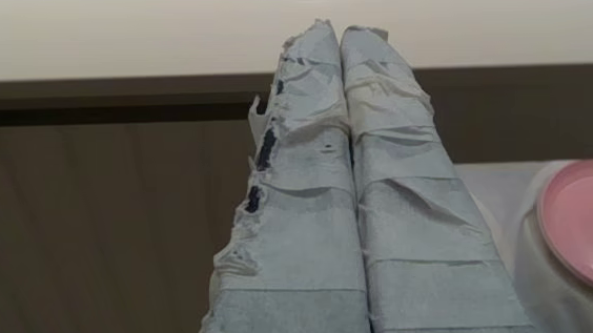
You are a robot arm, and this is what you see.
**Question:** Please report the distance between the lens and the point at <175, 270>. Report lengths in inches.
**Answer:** 22.1 inches

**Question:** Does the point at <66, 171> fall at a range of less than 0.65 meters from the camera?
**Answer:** Yes

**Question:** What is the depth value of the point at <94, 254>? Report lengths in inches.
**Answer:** 21.2 inches

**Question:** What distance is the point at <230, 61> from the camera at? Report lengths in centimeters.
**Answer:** 42.1 centimeters

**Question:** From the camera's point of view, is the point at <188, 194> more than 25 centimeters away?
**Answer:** Yes

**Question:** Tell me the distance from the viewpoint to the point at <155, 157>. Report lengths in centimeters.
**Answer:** 46.0 centimeters

